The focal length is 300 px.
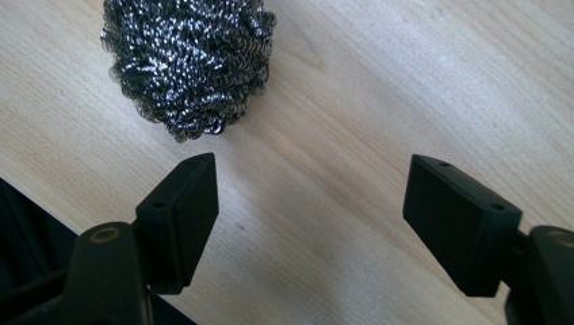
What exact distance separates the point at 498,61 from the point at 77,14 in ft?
0.608

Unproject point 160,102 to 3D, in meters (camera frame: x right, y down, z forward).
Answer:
(-0.040, -0.019, 0.093)

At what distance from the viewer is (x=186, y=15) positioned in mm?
85

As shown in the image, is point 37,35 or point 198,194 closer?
point 198,194

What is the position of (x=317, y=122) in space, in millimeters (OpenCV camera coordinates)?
(14, -18, 131)

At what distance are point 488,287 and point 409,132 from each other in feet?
0.243

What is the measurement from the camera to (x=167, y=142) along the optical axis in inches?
5.34

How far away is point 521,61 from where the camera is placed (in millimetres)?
124

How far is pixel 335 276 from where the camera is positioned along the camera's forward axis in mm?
140

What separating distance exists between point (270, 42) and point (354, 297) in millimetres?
119

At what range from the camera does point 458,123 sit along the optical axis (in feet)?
0.420

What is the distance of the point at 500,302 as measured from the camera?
0.445 ft

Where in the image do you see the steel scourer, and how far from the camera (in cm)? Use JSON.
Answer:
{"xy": [188, 64], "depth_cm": 8.7}

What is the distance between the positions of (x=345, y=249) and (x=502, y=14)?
0.122 metres

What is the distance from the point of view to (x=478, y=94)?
0.126 meters

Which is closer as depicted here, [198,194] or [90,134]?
[198,194]

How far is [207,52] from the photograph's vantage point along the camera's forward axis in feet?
0.285
